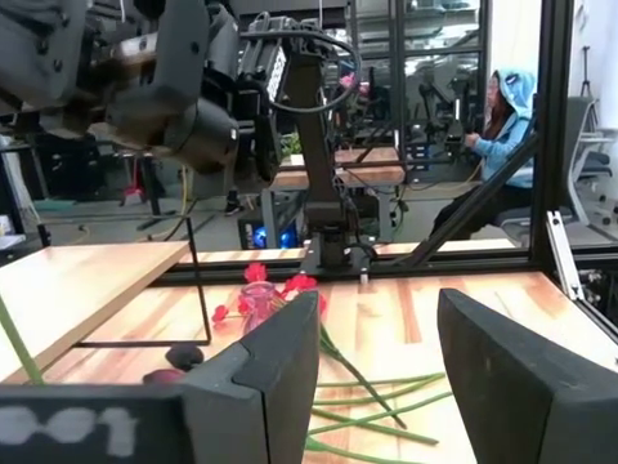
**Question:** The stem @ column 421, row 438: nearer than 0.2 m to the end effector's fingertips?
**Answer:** No.

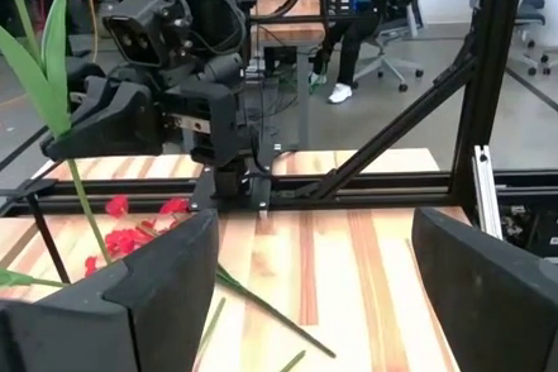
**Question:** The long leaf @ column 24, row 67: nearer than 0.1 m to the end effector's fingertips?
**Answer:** No.

